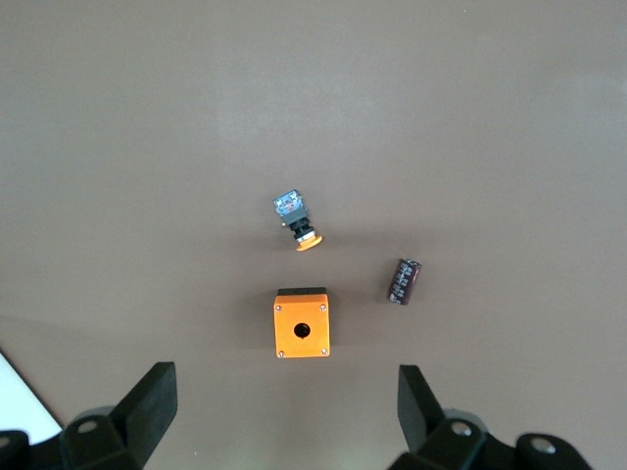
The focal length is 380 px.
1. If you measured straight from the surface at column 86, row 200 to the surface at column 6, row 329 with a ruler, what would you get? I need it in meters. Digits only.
0.241
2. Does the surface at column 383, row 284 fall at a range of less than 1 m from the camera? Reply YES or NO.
YES.
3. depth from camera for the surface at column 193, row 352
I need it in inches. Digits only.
22.7
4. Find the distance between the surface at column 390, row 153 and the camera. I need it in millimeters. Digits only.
521
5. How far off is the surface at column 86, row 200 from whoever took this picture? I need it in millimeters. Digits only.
527
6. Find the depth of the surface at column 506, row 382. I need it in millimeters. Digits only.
594
